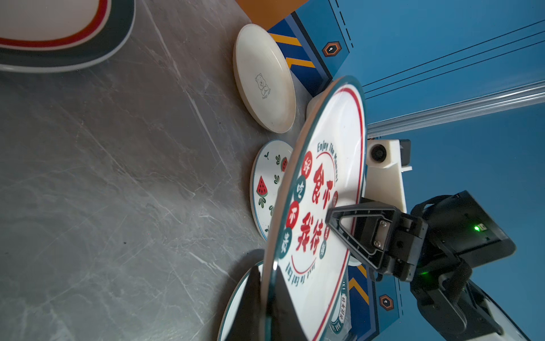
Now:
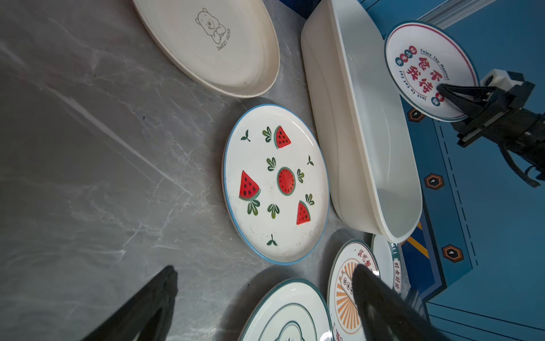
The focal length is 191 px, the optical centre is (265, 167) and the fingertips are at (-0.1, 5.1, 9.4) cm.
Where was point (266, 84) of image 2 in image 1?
[285, 128]
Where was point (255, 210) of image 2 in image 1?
[262, 204]
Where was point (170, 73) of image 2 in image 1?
[236, 103]
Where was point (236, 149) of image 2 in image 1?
[260, 160]
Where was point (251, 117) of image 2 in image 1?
[272, 145]
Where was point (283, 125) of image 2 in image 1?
[287, 158]
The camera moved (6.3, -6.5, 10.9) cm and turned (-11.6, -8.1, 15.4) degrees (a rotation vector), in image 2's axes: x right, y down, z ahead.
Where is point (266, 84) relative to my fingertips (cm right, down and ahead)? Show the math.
Match in image 1: (285, 128)
Lens distortion: small
Without the rotation = (285, 128) rotated by (11.6, 8.1, -15.4) degrees = (297, 76)
Shift in x = 297 - 266 = 31 px
Pixels from centre = 297 - 265 = 32 px
Depth = (focal length * move right - pixels from centre * move ahead) / shift = (191 * 6.3 - 32 * 10.9) / 31 = (1203.3 - 348.8) / 31 = 854.5 / 31 = 27.6 cm
Right of the camera ~ 0.2 cm
Down from the camera ~ -11.1 cm
From the fingertips = (right, down, depth) - fingertips = (0.2, -11.1, 27.6) - (-0.1, 5.1, 9.4) = (0.3, -16.2, 18.2) cm
If I closed now, would that point be between the fingertips? no
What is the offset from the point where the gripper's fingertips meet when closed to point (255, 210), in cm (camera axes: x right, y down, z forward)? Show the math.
Match in image 1: (262, 204)
Lens distortion: small
Without the rotation = (262, 204) rotated by (11.6, 8.1, -15.4) degrees = (293, 161)
Shift in y = 161 - 210 = -49 px
Pixels from centre = 161 - 167 = -6 px
Depth = (focal length * move down - pixels from centre * move ahead) / shift = (191 * (-6.5) - (-6) * 10.9) / (-49) = (-1241.5 - (-65.4)) / (-49) = -1176.1 / (-49) = 24.0 cm
Right of the camera ~ -1.3 cm
Down from the camera ~ 5.0 cm
From the fingertips = (right, down, depth) - fingertips = (-1.3, 5.0, 24.0) - (-0.1, 5.1, 9.4) = (-1.2, -0.1, 14.6) cm
If I closed now, would that point be between the fingertips? no
